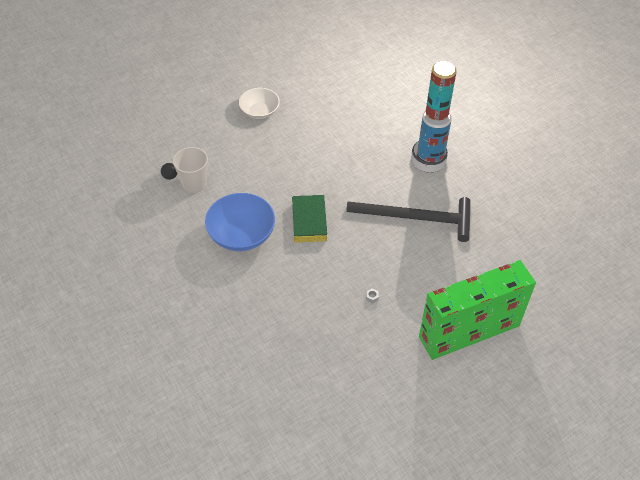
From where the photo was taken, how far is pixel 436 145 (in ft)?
6.37

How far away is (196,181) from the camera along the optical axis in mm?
1935

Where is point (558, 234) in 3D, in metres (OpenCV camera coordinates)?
(0.539, -0.012, 1.911)

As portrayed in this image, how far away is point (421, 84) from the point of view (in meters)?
2.20

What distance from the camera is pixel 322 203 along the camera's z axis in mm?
1921

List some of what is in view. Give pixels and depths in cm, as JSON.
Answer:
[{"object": "box", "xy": [475, 309], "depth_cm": 161.5}, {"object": "bowl", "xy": [259, 102], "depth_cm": 215.1}]

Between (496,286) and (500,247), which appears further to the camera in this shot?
(500,247)

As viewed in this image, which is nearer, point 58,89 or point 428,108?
point 428,108

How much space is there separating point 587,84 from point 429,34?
44.3cm

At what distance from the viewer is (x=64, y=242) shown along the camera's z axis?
1.89m

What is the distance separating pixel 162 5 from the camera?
2388 mm

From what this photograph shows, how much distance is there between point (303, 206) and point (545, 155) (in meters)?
0.62

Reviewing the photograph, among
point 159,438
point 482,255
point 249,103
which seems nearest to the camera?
point 159,438

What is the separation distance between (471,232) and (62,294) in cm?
90.8

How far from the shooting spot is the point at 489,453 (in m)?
1.60

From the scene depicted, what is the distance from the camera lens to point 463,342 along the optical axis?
67.33 inches

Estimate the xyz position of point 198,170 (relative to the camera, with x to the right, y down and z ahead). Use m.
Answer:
(-0.273, -0.156, 1.904)

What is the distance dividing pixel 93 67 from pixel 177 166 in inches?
19.17
